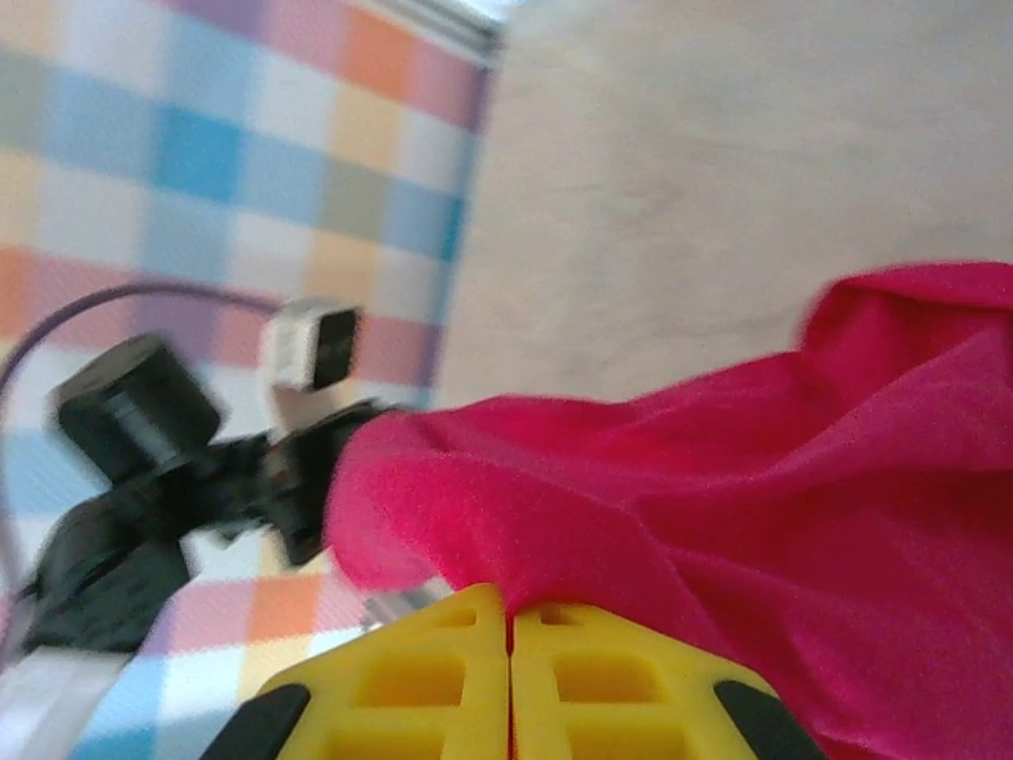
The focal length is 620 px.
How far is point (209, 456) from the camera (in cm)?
34.7
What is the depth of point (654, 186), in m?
0.52
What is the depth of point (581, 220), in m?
0.59
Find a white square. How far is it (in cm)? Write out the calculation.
Pixel: (293, 110)
Opposite edges: (257, 95), (332, 108)
Size in pixels = √((332 - 257)² + (108 - 95)²) = 76 px
Physical size ≈ 8.2 cm
Distance = focal length × physical size / size in pixels = 620 × 8.2 / 76 = 66.9 cm
